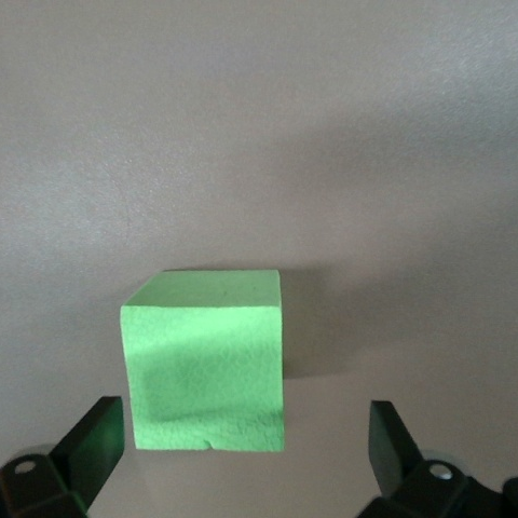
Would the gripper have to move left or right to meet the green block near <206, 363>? Left
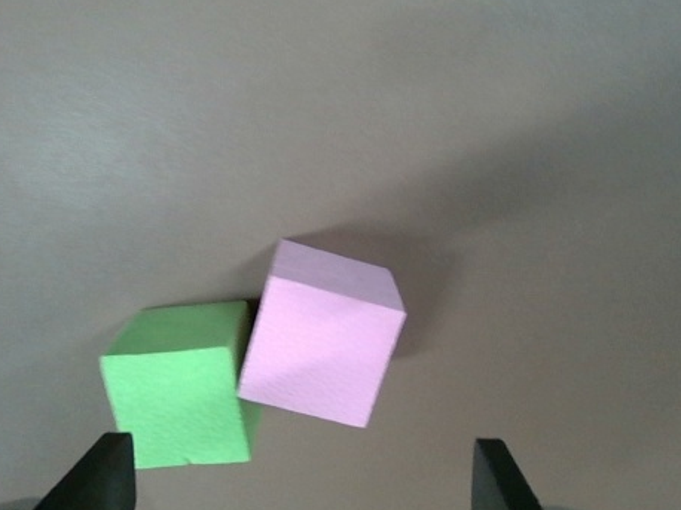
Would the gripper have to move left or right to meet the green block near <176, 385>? Left
